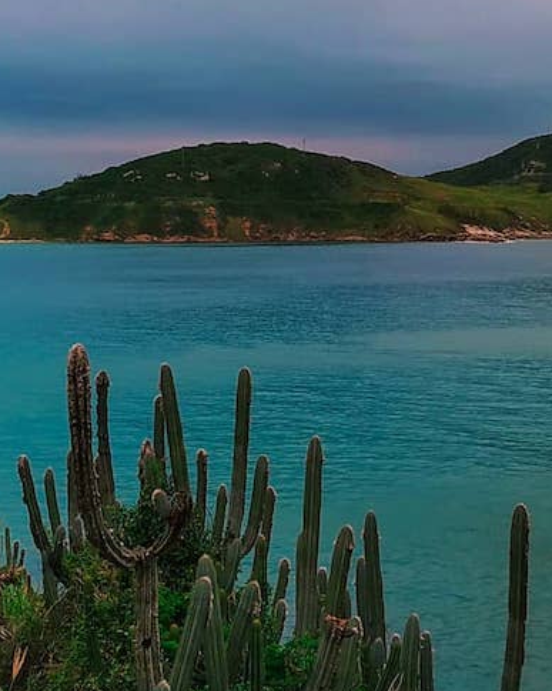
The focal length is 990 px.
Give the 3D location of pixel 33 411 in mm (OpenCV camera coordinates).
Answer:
(-9539, 2585, 40022)

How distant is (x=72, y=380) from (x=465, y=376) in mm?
43084

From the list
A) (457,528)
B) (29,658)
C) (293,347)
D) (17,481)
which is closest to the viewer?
(29,658)

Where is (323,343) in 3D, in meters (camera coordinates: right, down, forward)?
(2.87, -0.13, 59.45)

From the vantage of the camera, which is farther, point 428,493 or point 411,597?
point 428,493

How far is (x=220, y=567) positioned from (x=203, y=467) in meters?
1.50

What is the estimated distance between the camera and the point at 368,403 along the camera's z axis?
40.5 metres

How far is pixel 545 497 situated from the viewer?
26008 millimetres

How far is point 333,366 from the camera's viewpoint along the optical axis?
50207mm

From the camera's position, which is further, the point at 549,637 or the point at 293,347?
the point at 293,347

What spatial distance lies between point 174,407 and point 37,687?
316 centimetres

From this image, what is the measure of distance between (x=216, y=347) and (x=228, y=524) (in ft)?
154

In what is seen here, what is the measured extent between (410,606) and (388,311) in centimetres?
6081

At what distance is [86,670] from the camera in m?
7.95

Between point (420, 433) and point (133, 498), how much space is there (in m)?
12.7

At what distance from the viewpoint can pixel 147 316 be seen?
76.9 m

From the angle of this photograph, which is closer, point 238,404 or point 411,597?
point 238,404

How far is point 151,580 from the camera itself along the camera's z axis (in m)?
6.43

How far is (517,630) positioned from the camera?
754cm

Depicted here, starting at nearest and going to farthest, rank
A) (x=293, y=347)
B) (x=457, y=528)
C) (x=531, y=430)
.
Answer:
(x=457, y=528)
(x=531, y=430)
(x=293, y=347)

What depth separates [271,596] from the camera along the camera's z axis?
1286 centimetres

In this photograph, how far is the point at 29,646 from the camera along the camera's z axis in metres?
9.35

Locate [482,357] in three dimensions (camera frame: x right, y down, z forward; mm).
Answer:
(11318, 675, 53569)
